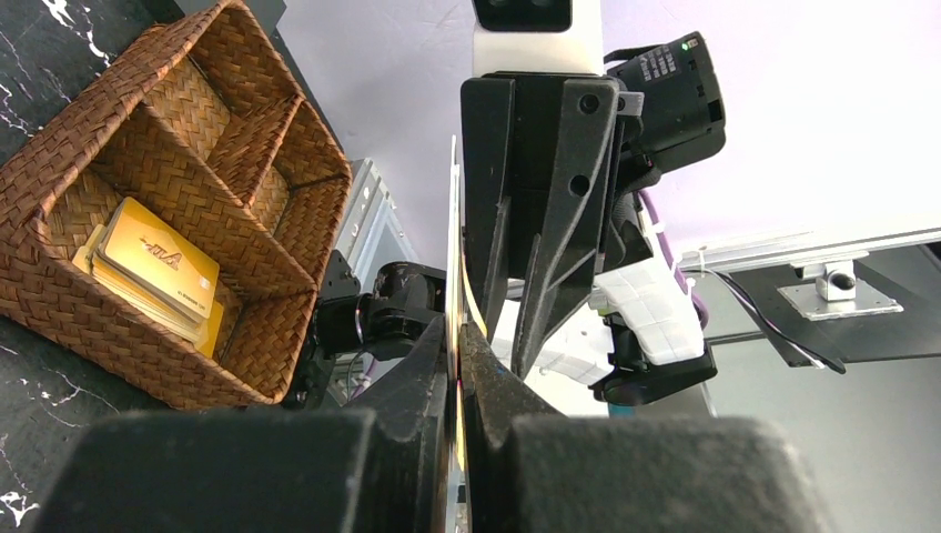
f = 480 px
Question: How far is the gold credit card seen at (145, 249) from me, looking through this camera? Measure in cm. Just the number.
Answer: 31.9

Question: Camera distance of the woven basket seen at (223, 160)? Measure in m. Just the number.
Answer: 0.397

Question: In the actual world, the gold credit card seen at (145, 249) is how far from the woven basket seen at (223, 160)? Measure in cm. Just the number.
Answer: 11.1

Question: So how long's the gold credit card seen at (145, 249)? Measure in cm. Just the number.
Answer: 8.4

